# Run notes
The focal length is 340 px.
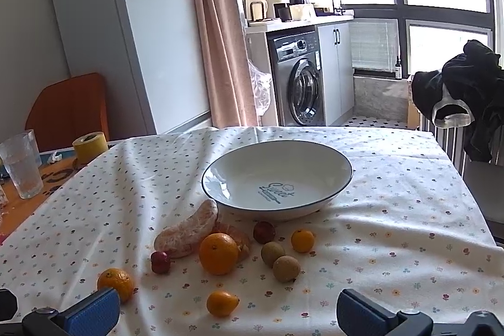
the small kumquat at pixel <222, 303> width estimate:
2.6 centimeters
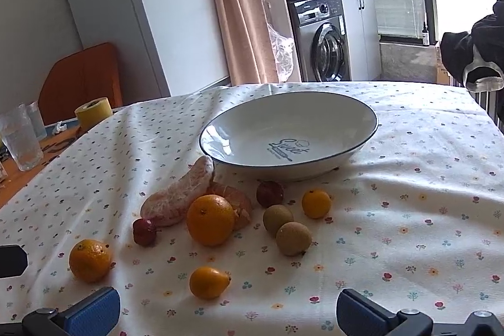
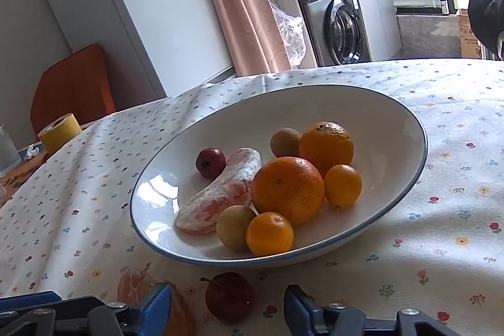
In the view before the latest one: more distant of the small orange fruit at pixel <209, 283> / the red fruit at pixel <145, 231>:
the red fruit
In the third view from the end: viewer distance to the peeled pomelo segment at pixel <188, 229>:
39.7 centimeters
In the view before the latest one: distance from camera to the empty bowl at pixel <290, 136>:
42.4 centimeters
